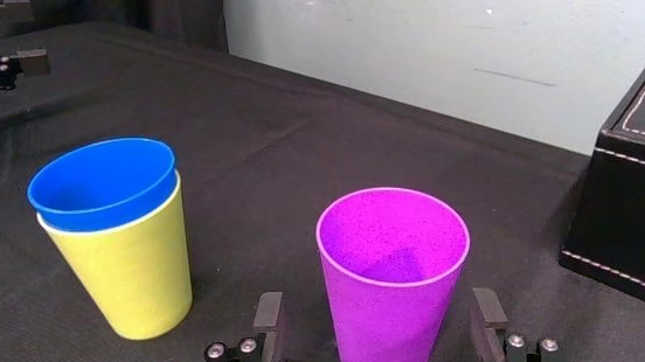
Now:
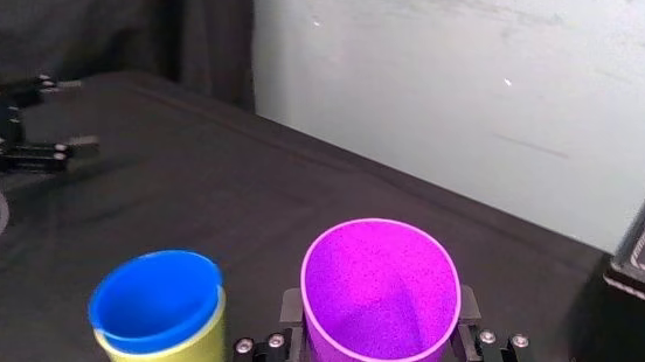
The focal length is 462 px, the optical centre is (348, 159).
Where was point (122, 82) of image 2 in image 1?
[86, 31]
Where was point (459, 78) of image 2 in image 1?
[439, 12]
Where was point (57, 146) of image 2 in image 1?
[2, 59]
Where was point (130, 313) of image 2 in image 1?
[79, 205]
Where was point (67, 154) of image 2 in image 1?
[11, 66]
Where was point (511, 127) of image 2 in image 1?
[493, 59]
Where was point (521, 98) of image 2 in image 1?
[503, 27]
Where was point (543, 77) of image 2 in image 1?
[525, 2]
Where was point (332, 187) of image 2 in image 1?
[308, 112]
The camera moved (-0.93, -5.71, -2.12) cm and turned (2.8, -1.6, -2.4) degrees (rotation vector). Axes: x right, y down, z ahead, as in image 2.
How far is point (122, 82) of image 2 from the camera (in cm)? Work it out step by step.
In image 1: (86, 31)
Lens distortion: small
Corrected for the turn = (86, 31) rotated by (-2.8, 1.6, 2.4) degrees = (111, 46)
Disparity in y = 46 - 82 = -36 px
Pixels from centre = 46 - 159 = -113 px
Depth = (focal length × move down - pixels from centre × move ahead) / disparity = (462 × (-5.71) - (-113) × (-2.12)) / (-36) = (-2638.02 - 239.56) / (-36) = -2877.58 / (-36) = 79.9 cm
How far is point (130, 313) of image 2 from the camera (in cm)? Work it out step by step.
In image 1: (79, 205)
Lens distortion: small
Corrected for the turn = (79, 205) rotated by (-2.8, 1.6, 2.4) degrees = (92, 216)
Disparity in y = 216 - 313 = -97 px
Pixels from centre = 216 - 159 = 57 px
Depth = (focal length × move down - pixels from centre × move ahead) / disparity = (462 × (-5.71) - 57 × (-2.12)) / (-97) = (-2638.02 - (-120.84)) / (-97) = -2517.18 / (-97) = 26.0 cm
